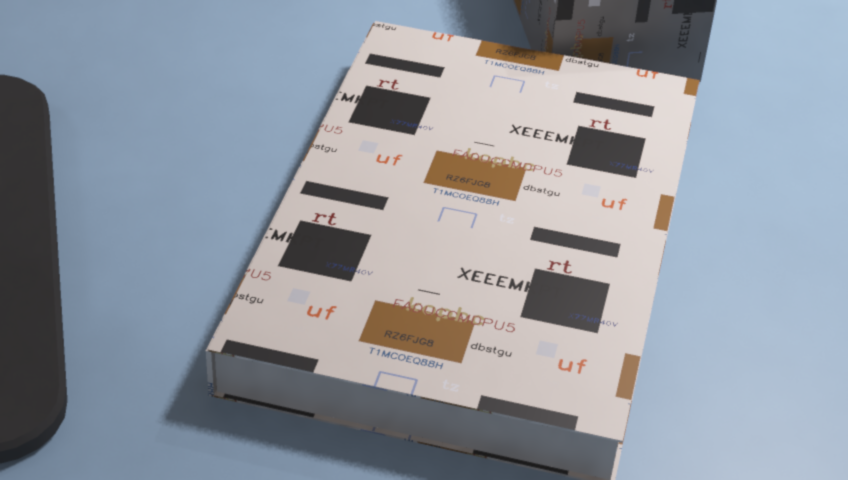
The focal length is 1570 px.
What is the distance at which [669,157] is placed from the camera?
64.0 centimetres

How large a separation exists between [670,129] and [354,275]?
16.0 cm

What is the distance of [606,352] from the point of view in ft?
1.819

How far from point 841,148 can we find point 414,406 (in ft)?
0.845

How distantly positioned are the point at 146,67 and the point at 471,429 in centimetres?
26.4

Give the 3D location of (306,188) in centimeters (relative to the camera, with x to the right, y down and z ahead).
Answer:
(-4.6, -2.0, 61.4)

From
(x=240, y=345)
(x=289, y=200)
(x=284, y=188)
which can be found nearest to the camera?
(x=240, y=345)

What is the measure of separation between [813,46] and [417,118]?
21.6 centimetres

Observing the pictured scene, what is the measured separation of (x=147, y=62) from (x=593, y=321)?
26.3 centimetres

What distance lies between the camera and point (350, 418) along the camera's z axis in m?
0.554

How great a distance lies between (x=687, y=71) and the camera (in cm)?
71.5

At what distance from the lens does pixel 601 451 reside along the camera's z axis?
0.533m

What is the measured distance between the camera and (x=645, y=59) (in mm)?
707

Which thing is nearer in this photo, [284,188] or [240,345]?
[240,345]

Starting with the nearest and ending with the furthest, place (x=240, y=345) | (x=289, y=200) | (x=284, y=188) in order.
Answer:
(x=240, y=345) → (x=289, y=200) → (x=284, y=188)

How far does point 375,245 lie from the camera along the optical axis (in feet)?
1.940

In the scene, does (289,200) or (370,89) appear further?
(370,89)

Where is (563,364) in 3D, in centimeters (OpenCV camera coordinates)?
(4.9, 4.4, 54.9)

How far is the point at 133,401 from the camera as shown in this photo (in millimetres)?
559

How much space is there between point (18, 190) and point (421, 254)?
0.551ft

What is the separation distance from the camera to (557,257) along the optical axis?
591 millimetres

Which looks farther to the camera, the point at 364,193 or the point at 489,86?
the point at 489,86

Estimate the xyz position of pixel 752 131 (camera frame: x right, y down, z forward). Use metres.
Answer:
(0.146, -0.048, 0.696)
